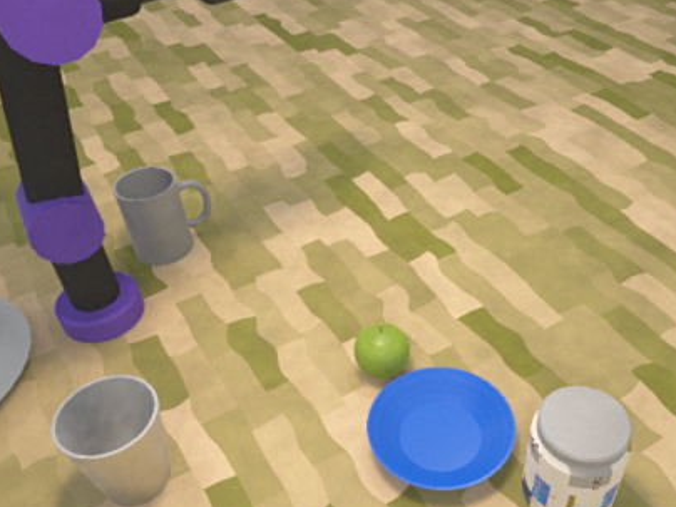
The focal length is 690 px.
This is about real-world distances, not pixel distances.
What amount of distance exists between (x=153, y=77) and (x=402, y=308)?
788 mm

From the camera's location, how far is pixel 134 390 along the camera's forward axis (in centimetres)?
66.4

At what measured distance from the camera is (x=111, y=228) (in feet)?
3.320

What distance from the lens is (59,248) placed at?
752 millimetres

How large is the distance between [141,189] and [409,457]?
0.512 metres

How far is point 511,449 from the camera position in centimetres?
64.7

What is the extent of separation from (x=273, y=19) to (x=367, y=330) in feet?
3.337

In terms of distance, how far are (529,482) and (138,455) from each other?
34.7 centimetres

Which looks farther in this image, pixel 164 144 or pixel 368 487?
pixel 164 144

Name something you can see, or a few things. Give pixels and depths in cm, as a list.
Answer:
- jar (576, 455): 53.9 cm
- mug (159, 215): 89.3 cm
- cup (109, 427): 68.4 cm

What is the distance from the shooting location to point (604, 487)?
0.558 metres

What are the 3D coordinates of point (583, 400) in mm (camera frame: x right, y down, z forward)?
(212, 127, 580)

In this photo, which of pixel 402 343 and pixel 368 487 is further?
pixel 402 343

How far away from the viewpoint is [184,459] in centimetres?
70.3

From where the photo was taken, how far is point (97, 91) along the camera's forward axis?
4.405ft

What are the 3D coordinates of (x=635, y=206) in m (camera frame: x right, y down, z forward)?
(0.421, -0.066, 0.958)

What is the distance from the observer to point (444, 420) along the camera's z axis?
0.704 metres
